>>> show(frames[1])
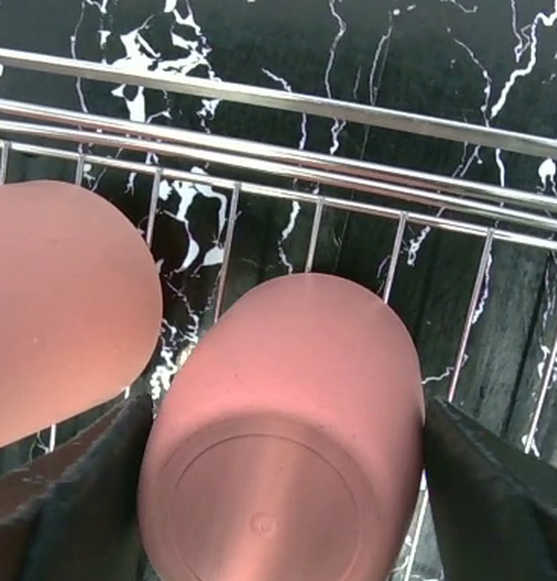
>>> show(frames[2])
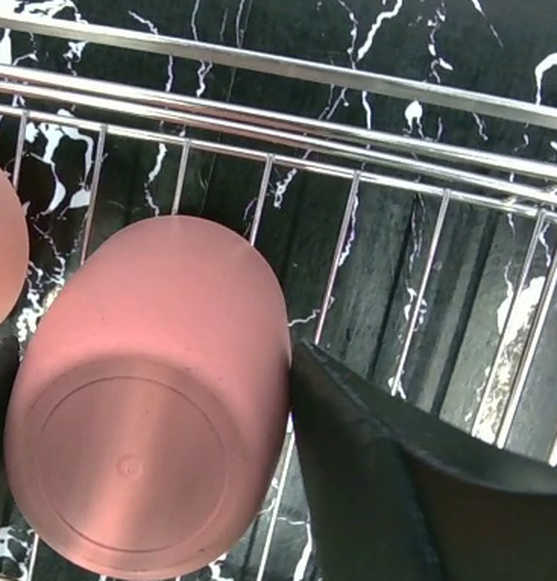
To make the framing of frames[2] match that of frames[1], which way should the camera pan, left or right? left
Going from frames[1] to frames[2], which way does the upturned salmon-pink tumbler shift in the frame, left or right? left
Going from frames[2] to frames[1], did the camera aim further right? no
